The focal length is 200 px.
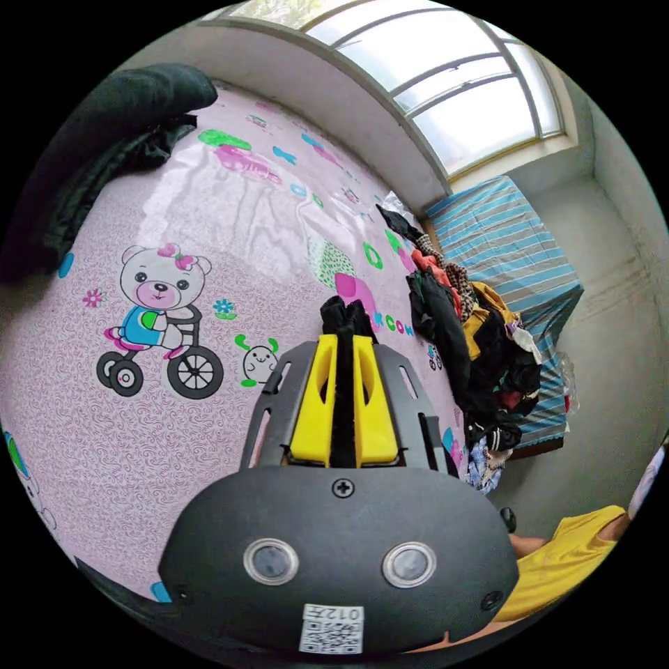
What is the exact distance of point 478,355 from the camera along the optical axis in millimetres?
849

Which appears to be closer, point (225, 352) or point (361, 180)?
point (225, 352)

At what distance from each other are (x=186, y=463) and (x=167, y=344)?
0.454ft

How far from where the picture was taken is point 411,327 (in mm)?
639

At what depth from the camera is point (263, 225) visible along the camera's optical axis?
329 mm

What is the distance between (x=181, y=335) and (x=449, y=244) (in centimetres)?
199.8

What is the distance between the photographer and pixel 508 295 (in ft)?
3.740

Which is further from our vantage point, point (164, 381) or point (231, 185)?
point (231, 185)

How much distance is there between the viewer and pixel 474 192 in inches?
50.72

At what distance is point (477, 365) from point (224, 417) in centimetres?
107.9

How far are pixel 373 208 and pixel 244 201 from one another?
0.719 m

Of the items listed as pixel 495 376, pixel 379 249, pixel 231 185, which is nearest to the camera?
pixel 231 185

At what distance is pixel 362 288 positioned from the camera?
1.627 ft

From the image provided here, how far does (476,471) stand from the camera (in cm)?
68.5

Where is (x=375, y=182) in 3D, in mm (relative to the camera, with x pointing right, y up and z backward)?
(287, 1147, -1139)

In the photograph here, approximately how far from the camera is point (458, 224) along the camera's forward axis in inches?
56.53

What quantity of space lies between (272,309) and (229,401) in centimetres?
15.2

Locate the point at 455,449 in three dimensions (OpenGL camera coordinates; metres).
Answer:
(0.493, -0.453, -0.650)

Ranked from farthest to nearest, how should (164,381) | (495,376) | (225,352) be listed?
(495,376) > (225,352) > (164,381)

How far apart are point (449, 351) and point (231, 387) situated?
80.7 centimetres

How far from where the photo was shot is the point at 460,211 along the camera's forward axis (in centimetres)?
141.3

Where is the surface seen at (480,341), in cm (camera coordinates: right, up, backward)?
(74.0, -0.4, -85.0)

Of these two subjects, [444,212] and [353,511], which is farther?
[444,212]
